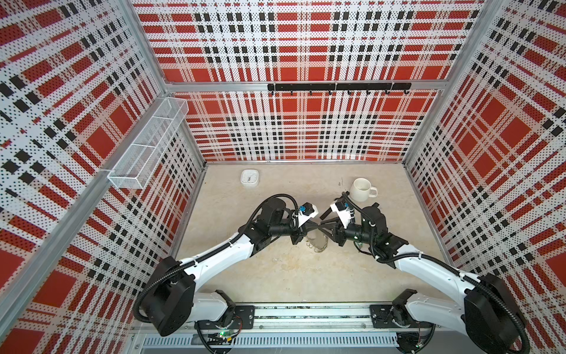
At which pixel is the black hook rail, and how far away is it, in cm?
(330, 87), 92.2 cm
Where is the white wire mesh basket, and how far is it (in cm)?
(131, 171), 69.0 cm
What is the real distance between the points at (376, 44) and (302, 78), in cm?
30.6
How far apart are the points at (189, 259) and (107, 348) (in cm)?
50.1
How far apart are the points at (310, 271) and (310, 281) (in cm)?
3.5
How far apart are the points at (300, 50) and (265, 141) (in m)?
0.506
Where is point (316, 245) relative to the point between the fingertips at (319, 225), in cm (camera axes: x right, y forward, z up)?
0.2, 12.8, -10.9
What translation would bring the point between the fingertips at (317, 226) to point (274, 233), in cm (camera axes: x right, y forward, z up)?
-14.4, -9.7, -0.3
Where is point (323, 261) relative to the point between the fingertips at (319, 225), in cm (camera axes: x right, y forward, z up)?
2.8, 10.2, -16.8
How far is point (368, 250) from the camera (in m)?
0.910
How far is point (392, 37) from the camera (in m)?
0.799
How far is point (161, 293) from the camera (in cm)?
44.3
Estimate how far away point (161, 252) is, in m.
0.911
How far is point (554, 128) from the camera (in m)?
0.560
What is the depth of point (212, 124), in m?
1.098
